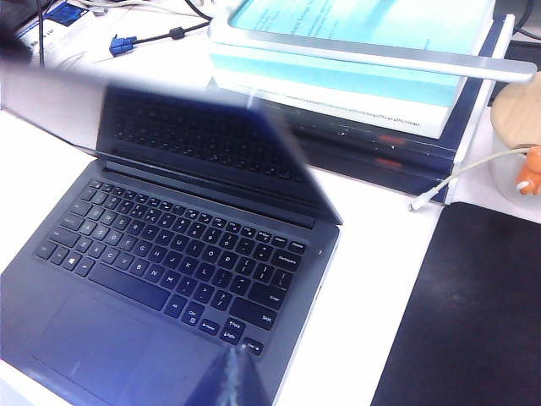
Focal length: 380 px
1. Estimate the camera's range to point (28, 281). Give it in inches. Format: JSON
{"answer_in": 15.5}
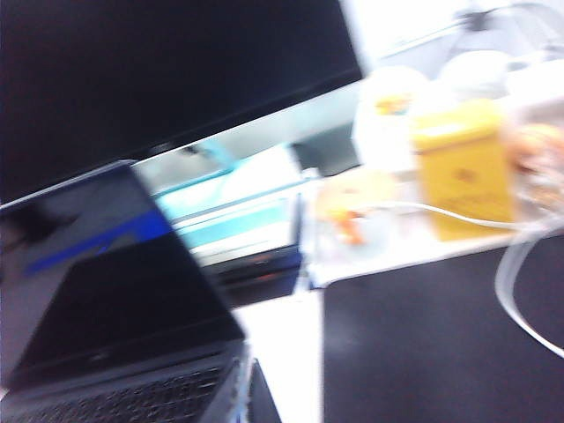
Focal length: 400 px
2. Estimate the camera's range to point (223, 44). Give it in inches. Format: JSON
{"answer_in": 17.0}
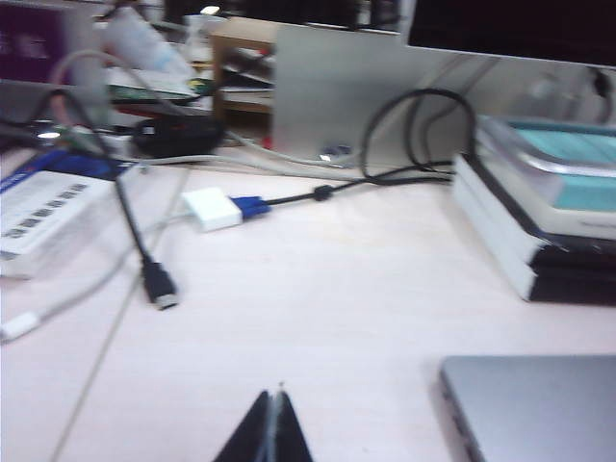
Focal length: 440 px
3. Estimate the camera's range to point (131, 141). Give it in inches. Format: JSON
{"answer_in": 20.8}
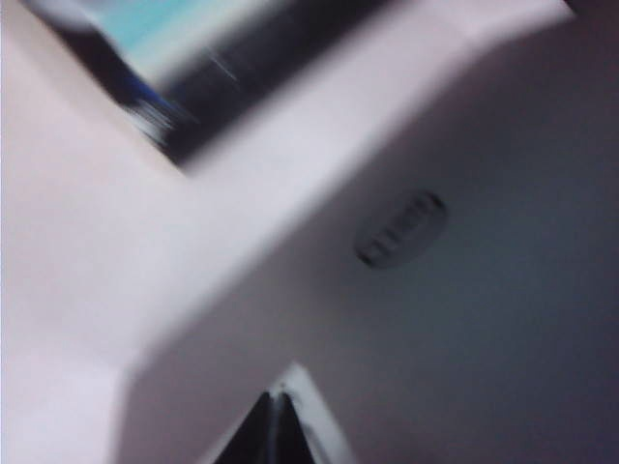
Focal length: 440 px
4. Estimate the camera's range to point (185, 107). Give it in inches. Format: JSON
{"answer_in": 9.5}
